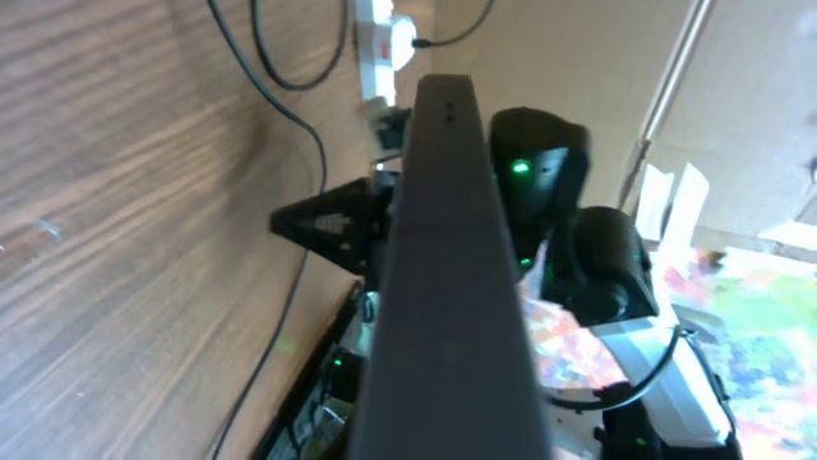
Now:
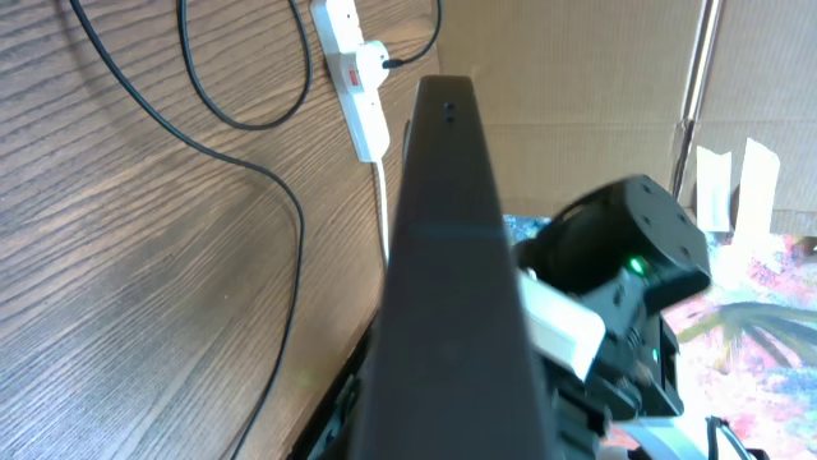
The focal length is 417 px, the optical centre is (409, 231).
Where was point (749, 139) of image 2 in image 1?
[689, 165]
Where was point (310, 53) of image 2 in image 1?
[347, 18]
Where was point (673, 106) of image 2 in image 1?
[635, 126]
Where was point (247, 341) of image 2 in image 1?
[259, 305]
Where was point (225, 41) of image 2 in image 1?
out of view
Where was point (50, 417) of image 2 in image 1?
[97, 373]
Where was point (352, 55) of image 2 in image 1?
[388, 28]
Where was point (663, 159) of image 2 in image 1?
[617, 170]
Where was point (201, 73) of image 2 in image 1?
[262, 23]
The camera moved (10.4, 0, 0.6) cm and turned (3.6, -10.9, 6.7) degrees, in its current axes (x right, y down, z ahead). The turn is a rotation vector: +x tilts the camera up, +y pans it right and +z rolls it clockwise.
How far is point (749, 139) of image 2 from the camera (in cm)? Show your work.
Same point in image 1: (689, 165)
Lens distortion: small
With the camera's turn undone = (689, 165) rotated by (-3.6, 10.9, -6.7) degrees = (808, 141)
Parallax in x = 808 − 749 = 59 px
Pixels from centre = 808 − 409 = 399 px
Depth = (focal length × move right − pixels from centre × move ahead) ÷ parallax = (417 × 10.4 − 399 × 0.6) ÷ 59 = (4336.8 − 239.4) ÷ 59 = 4097.4 ÷ 59 = 69.4 cm
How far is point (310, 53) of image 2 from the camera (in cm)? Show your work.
Same point in image 1: (347, 18)
Lens distortion: small
With the camera's turn undone = (347, 18) rotated by (-3.6, 10.9, -6.7) degrees = (405, 57)
Parallax in x = 405 − 310 = 95 px
Pixels from centre = 405 − 409 = -4 px
Depth = (focal length × move right − pixels from centre × move ahead) ÷ parallax = (417 × 10.4 − (-4) × 0.6) ÷ 95 = (4336.8 − (-2.4)) ÷ 95 = 4339.2 ÷ 95 = 45.7 cm
